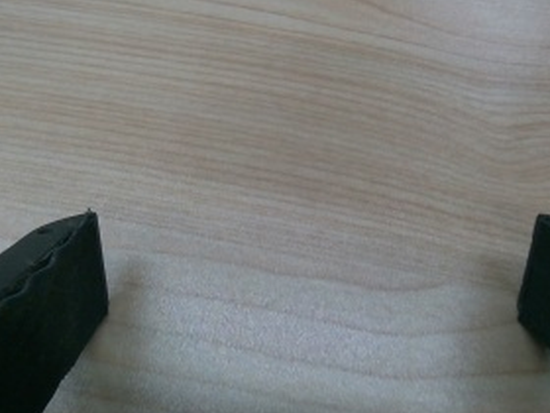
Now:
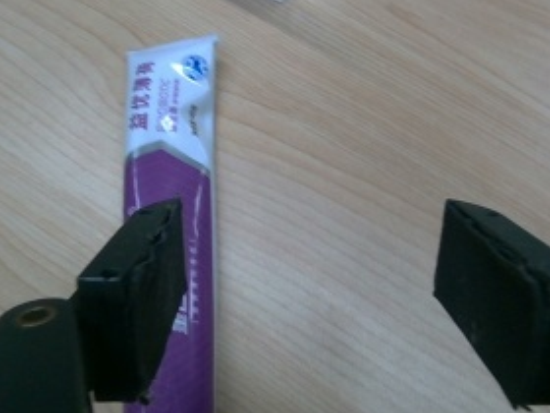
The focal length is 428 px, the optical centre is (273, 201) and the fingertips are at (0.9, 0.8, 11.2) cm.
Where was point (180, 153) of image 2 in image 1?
out of view
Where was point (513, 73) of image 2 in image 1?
out of view
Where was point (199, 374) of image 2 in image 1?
out of view
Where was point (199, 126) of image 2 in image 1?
out of view
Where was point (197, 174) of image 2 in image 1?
out of view
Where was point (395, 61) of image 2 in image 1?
[30, 30]
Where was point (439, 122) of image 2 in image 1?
[108, 93]
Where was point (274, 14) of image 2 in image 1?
out of view
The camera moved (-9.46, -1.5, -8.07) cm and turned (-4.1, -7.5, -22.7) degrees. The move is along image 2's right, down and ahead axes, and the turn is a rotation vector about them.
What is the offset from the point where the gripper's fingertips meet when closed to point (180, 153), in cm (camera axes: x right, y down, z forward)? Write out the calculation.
In image 1: out of view, so can't triangulate
Depth ≈ 17.4 cm
Right of the camera = (x − centre x) × depth ÷ focal length = (180 − 273) × 17.4 ÷ 428 = -3.8 cm
Down from the camera = (y − centre y) × depth ÷ focal length = (153 − 201) × 17.4 ÷ 428 = -2.0 cm
From the fingertips = (right, down, depth) − fingertips = (-3.8, -2.0, 17.4) − (0.9, 0.8, 11.2) = (-4.7, -2.8, 6.2) cm
Is that point where the fingertips would close? no
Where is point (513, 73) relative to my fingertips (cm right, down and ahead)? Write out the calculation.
In image 1: out of view, so can't triangulate
Depth ≈ 22.0 cm
Right of the camera ≈ 12.5 cm
Down from the camera ≈ -6.6 cm
From the fingertips = (right, down, depth) − fingertips = (12.5, -6.6, 22.0) − (0.9, 0.8, 11.2) = (11.6, -7.4, 10.8) cm
Is that point where the fingertips would close? no
